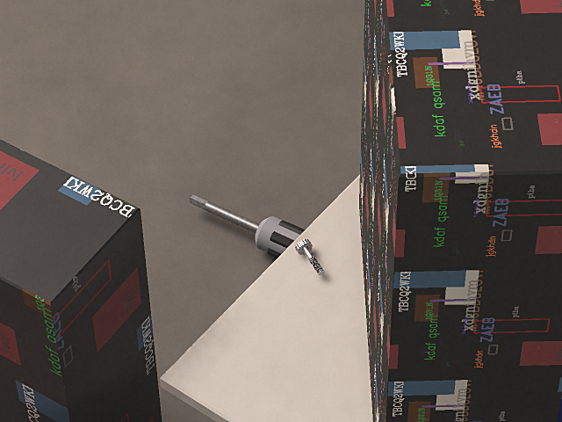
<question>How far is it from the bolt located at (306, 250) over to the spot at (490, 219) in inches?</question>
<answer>9.3 inches.</answer>
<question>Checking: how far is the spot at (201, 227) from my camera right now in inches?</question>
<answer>39.8 inches.</answer>
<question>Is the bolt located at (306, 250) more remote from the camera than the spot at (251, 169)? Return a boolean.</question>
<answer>False</answer>
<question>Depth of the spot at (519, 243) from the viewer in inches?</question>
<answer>24.1 inches.</answer>
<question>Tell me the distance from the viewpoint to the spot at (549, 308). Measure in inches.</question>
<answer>25.1 inches.</answer>
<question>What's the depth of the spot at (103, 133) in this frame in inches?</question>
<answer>41.6 inches.</answer>
